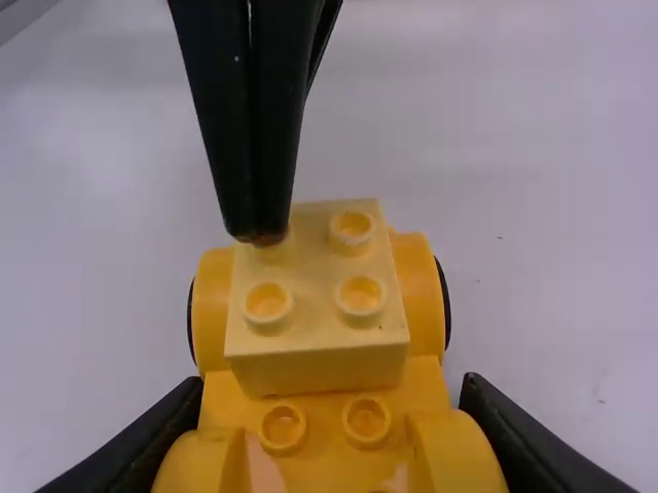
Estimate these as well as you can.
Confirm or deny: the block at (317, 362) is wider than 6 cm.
no
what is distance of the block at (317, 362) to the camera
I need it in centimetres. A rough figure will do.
7 cm
